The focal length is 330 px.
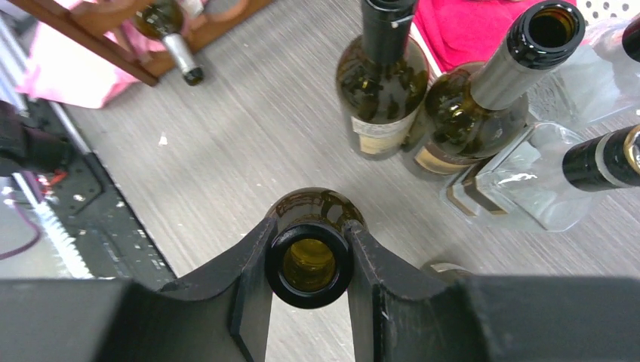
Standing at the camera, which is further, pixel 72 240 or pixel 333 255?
pixel 72 240

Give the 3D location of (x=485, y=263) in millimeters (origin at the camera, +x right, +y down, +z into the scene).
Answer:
(210, 98, 402)

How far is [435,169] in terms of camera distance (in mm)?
323

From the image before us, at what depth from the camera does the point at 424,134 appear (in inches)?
10.61

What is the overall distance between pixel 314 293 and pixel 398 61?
16.2 centimetres

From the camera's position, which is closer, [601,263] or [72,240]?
[601,263]

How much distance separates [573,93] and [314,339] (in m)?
0.38

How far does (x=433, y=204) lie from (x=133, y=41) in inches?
19.49

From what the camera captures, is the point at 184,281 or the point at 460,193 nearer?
the point at 184,281

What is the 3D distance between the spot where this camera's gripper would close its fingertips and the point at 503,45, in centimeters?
12.7

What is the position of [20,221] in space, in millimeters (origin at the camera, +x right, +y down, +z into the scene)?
(-471, 58, 513)

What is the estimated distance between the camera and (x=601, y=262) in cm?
38.2

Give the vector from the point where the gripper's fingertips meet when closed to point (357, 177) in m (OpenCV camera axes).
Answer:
(0.058, -0.028, 0.289)

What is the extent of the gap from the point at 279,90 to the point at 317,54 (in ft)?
0.24

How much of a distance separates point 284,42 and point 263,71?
0.05 m

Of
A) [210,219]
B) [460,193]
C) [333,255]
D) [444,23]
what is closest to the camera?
[333,255]

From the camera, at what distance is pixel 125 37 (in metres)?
0.47

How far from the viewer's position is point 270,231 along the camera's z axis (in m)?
0.12

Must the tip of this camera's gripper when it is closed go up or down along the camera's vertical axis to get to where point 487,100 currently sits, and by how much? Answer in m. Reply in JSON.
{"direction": "up", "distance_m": 0.069}

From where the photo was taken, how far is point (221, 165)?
471 millimetres

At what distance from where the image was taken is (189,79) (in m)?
0.45

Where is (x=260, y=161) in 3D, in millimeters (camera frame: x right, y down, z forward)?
(-78, -34, 462)

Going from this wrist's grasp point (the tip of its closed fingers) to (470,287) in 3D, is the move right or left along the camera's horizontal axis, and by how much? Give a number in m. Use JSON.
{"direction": "right", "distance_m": 0.020}

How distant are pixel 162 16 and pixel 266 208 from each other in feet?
0.99

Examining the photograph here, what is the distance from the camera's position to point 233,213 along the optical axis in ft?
1.51

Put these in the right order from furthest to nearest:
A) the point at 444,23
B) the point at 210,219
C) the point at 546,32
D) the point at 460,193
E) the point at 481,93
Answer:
the point at 210,219 → the point at 444,23 → the point at 460,193 → the point at 481,93 → the point at 546,32

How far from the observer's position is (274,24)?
479mm
